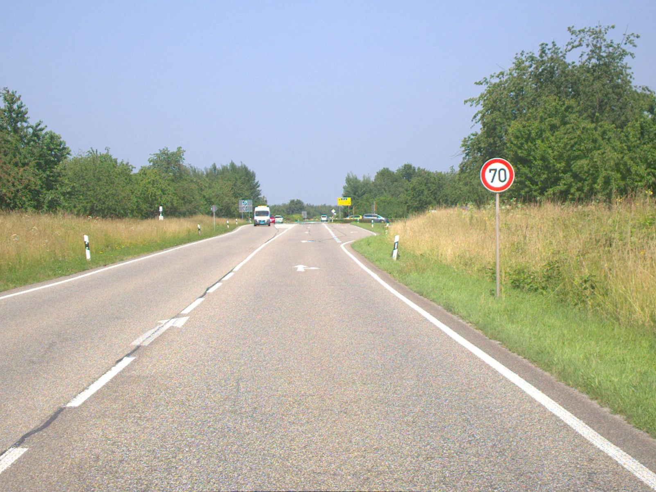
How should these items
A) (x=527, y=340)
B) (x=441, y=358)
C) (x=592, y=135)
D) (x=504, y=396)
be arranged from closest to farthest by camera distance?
1. (x=504, y=396)
2. (x=441, y=358)
3. (x=527, y=340)
4. (x=592, y=135)

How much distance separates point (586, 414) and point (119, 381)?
4722 mm

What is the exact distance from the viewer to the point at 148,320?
21.4 meters

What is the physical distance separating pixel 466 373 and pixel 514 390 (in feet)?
4.85

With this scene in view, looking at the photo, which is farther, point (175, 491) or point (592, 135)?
point (592, 135)

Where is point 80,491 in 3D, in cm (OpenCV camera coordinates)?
(-144, 142, 816)

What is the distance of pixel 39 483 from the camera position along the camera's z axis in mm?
8279

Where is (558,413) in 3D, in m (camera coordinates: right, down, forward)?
(1.83, 1.32, 11.17)

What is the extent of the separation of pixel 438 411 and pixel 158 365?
4487 millimetres

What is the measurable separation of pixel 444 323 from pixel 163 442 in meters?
11.4

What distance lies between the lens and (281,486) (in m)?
8.15

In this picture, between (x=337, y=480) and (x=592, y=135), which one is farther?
(x=592, y=135)

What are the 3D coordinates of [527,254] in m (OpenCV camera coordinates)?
(4.40, 0.19, 31.02)

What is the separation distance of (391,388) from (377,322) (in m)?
8.13

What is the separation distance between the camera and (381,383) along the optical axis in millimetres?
13301

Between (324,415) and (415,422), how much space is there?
827mm

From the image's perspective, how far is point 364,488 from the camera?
8.10 meters

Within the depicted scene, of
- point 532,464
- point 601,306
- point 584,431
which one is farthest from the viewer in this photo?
point 601,306

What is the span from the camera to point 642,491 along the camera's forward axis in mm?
8008

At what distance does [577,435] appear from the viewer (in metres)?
10.1

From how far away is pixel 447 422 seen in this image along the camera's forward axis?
34.9ft

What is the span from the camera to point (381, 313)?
23.2 meters

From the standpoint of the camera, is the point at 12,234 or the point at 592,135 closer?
the point at 12,234
